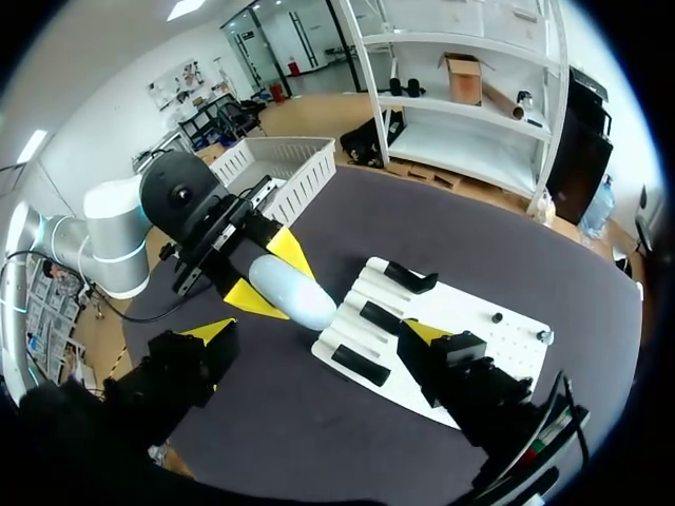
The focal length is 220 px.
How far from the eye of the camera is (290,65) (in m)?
3.15

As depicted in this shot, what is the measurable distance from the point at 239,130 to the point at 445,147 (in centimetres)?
201.9

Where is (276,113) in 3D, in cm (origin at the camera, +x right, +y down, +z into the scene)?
(-79.0, -221.2, 319.6)

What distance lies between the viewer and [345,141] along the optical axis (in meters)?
1.70

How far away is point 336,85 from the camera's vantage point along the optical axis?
3126 mm

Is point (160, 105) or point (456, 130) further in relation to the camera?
point (160, 105)

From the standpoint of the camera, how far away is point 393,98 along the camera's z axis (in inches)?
42.18

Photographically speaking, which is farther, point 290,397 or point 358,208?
point 358,208

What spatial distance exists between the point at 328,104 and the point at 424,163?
207.9 centimetres

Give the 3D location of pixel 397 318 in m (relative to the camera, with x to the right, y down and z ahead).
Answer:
(0.083, 0.083, 0.235)

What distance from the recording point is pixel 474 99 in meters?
0.79

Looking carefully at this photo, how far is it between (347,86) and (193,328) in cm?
394.9

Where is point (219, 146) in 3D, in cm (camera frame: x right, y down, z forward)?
(-143.0, -137.0, 260.3)

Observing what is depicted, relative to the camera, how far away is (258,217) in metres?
0.17

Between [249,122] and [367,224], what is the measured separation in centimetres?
236.8

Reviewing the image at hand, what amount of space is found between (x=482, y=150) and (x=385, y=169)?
2.552 feet

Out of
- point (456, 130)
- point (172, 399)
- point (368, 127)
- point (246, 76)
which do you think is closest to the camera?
point (172, 399)

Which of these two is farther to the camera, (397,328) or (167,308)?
(167,308)

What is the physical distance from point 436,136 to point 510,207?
0.77 metres

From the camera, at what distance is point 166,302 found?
0.40 metres

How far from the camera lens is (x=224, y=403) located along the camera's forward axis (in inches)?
9.69

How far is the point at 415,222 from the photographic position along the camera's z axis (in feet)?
1.10

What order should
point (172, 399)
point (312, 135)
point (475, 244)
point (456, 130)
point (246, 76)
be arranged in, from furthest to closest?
1. point (246, 76)
2. point (312, 135)
3. point (456, 130)
4. point (475, 244)
5. point (172, 399)
